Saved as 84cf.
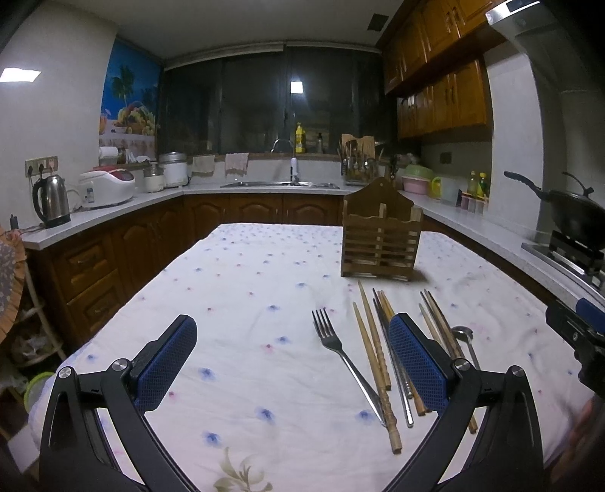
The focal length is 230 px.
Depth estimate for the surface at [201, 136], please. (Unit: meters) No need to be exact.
2.02
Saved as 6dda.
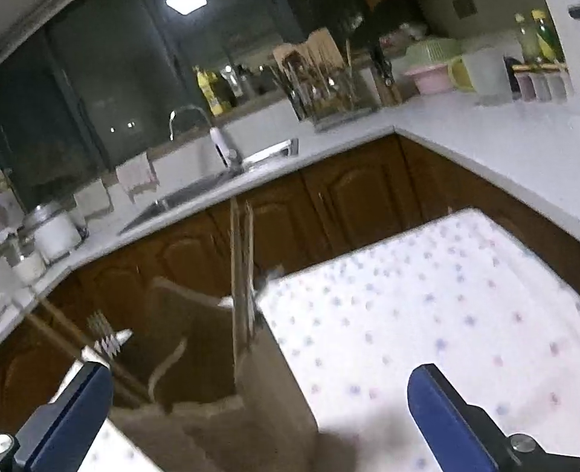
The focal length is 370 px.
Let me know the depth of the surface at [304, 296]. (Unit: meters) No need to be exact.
0.54
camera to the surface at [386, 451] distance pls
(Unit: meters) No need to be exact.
0.26
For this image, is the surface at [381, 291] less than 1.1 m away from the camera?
yes
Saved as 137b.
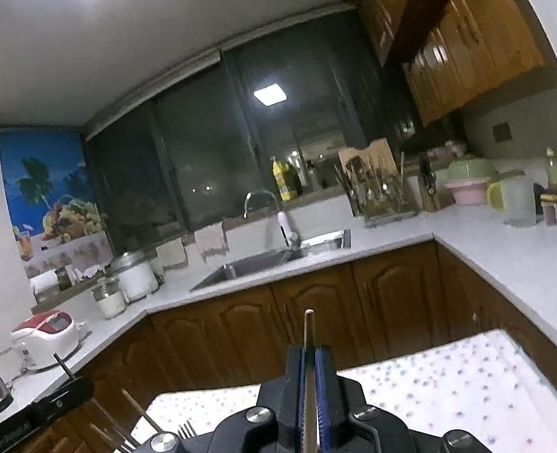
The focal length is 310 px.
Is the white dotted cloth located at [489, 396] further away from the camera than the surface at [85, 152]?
no
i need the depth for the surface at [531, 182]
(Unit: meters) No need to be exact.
0.75
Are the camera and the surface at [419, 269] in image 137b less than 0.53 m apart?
no
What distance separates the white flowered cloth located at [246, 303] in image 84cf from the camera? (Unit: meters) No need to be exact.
0.34
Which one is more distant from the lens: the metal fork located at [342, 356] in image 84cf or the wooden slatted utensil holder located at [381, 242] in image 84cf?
wooden slatted utensil holder
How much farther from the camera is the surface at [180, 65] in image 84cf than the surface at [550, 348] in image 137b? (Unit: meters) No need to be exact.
1.37
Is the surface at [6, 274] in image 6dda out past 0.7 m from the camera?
yes
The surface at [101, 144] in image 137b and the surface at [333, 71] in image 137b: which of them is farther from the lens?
surface at [101, 144] in image 137b
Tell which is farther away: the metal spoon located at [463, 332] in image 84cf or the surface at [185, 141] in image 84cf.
surface at [185, 141] in image 84cf
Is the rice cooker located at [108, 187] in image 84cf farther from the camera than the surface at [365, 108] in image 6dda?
no
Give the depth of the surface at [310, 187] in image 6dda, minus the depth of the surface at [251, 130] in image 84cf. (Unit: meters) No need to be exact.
-0.69
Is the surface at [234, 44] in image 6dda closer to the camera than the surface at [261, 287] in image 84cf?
no
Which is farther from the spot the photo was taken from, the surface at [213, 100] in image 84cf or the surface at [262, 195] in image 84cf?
surface at [213, 100] in image 84cf
